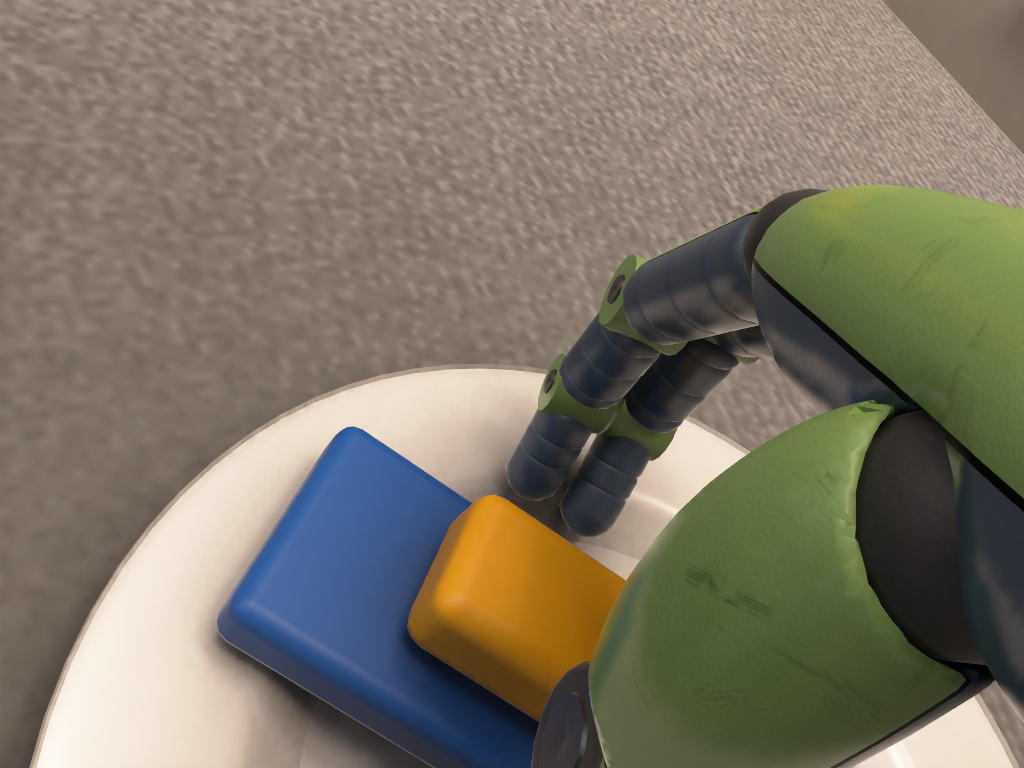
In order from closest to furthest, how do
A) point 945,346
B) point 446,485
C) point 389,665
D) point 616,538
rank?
point 945,346 → point 389,665 → point 446,485 → point 616,538

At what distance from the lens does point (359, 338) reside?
244 mm

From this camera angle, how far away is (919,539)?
0.07 meters

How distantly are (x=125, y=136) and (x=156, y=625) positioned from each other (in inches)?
5.68

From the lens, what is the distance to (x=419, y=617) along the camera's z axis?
0.16 metres

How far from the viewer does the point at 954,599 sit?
7.3 cm

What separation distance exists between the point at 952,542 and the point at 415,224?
22.5 centimetres

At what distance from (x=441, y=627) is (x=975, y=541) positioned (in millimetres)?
105

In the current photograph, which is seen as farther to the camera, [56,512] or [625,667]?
[56,512]

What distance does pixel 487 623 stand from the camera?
15.7 centimetres

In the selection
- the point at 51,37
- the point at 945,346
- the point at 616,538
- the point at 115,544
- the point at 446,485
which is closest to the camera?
the point at 945,346

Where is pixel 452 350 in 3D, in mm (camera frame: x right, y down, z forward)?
(-17, -9, 257)

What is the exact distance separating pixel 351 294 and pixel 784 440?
181 mm

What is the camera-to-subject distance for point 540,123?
343 mm

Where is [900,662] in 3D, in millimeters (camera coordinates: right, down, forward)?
(32, 23, 77)

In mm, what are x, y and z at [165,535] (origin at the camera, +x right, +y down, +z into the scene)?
(-65, 29, 174)

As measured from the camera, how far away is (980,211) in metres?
0.09

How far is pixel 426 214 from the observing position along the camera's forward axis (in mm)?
285

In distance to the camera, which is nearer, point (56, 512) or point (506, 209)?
point (56, 512)

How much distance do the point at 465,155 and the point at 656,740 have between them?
245 mm

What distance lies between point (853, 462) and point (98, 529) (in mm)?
156

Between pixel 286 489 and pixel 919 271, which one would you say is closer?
pixel 919 271

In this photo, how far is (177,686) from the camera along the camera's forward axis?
159 mm
